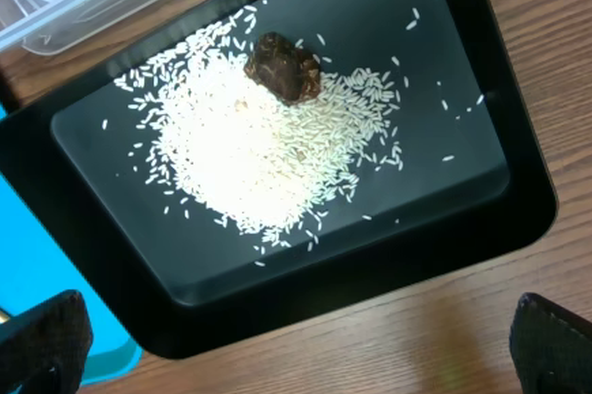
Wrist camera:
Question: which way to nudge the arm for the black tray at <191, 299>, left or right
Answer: left

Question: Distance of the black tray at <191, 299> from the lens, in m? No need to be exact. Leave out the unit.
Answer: 0.33

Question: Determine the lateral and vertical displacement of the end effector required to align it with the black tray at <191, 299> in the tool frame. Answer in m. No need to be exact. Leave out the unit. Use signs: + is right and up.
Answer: [-0.08, -0.16]

